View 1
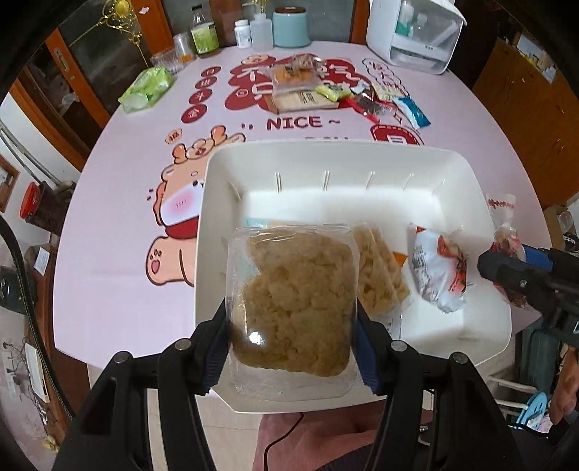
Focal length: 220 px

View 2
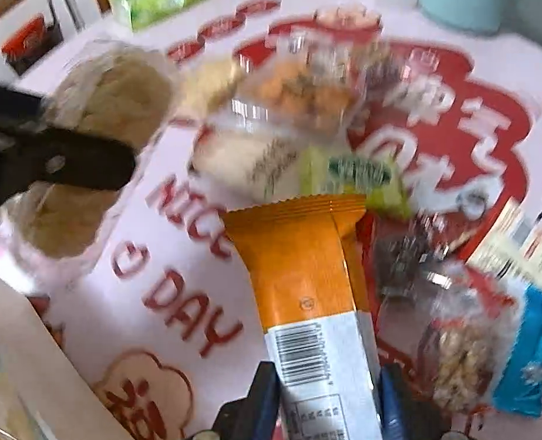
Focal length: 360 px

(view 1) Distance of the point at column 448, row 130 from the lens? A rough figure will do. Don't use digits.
Thirty-four centimetres
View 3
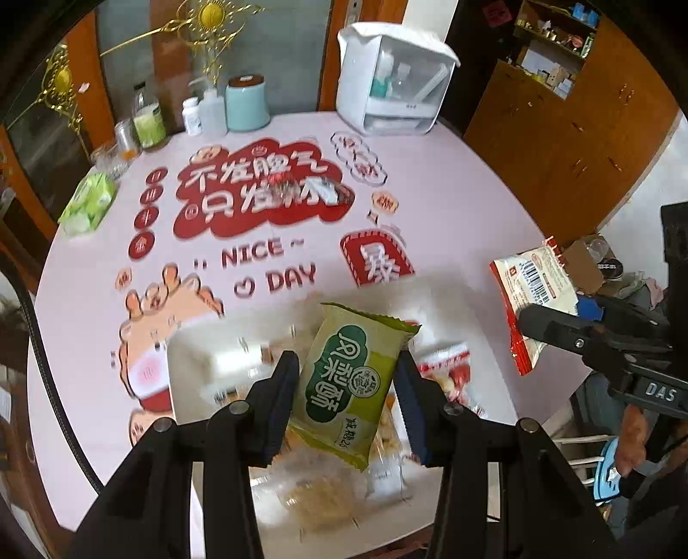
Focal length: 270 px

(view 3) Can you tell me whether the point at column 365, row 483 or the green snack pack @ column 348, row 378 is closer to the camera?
The green snack pack @ column 348, row 378
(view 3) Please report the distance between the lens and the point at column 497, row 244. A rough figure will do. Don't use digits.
Forty-six centimetres
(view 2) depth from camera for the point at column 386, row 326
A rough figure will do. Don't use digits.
Twenty centimetres
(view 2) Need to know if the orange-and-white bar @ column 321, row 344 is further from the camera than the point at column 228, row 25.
No
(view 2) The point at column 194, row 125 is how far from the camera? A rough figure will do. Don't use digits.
Thirty-one centimetres
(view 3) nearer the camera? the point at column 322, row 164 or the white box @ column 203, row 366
The white box @ column 203, row 366
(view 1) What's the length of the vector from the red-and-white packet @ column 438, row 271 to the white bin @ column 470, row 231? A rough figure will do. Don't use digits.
Nine centimetres
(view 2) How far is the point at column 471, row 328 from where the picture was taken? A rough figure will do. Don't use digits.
Seventeen centimetres
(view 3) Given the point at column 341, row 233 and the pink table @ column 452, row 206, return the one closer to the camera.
The point at column 341, row 233
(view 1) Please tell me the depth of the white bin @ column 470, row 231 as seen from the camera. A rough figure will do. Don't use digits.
Twenty-one centimetres
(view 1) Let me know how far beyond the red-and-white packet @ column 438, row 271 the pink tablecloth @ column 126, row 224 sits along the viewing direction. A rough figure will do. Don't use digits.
Eight centimetres
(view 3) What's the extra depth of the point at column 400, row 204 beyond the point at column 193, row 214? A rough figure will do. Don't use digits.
Eight centimetres
